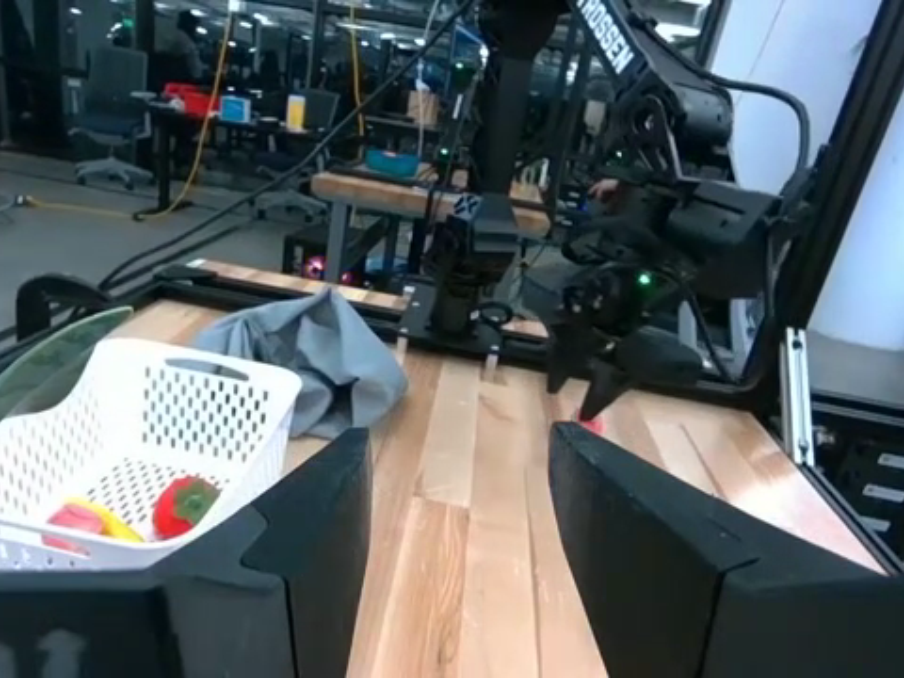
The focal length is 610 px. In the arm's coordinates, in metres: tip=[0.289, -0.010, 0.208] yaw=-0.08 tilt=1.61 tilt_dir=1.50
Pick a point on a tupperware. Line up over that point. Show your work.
Tupperware: pixel (115, 443)
Going straight down, the gripper lands: below the image
Gap right in the image ≈ -0.189 m
Gap up in the image ≈ 0.303 m
Image right, in the arm's axes = (cos(yaw), sin(yaw)) = (cos(-0.08), sin(-0.08)) = (0.997, -0.080)
Image up, in the arm's axes = (-sin(yaw), cos(yaw)) = (0.080, 0.997)
Move = gap right × image right + gap up × image up = -0.189 × (0.997, -0.080) + 0.303 × (0.080, 0.997) = (-0.164, 0.317) m
Goal = tip + move = (0.289, -0.010) + (-0.164, 0.317) = (0.125, 0.307) m
Distance to move = √((-0.164)² + 0.317²) = 0.357 m
Lined up before the move (within 0.02 m)? 0.357 ≥ 0.02, so no
